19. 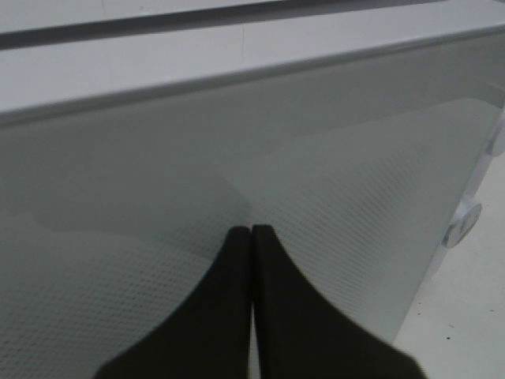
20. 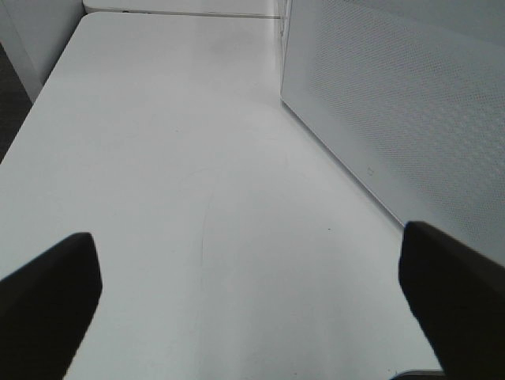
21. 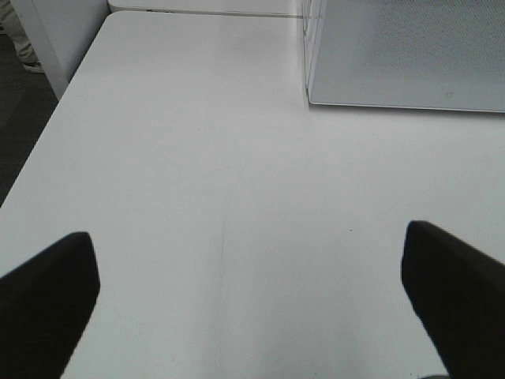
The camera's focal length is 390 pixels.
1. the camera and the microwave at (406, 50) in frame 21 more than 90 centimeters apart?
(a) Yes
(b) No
b
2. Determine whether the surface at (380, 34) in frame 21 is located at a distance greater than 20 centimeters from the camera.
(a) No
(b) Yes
b
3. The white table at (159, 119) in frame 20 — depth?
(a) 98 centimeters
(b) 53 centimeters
b
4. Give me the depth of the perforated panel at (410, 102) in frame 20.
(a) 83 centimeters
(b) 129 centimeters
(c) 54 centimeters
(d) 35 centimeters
d
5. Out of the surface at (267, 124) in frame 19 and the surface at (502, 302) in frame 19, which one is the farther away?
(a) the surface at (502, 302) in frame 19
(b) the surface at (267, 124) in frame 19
a
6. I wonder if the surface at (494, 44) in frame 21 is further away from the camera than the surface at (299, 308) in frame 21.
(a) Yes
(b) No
a
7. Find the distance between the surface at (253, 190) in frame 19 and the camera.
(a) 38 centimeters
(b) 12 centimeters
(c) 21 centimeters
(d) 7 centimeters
b
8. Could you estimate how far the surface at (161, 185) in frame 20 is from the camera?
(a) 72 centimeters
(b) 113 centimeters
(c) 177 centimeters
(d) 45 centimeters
d
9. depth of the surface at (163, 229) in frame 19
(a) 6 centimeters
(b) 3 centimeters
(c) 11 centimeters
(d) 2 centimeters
c
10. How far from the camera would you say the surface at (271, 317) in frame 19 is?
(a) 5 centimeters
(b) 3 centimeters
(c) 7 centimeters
c
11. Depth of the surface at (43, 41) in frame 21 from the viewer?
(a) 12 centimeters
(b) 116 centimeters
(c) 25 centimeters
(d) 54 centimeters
d
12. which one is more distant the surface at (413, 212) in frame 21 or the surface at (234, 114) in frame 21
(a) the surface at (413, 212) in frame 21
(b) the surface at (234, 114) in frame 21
b
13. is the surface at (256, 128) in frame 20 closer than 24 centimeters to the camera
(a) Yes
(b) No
b
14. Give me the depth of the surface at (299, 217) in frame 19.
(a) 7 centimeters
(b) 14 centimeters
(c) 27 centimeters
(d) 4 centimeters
b
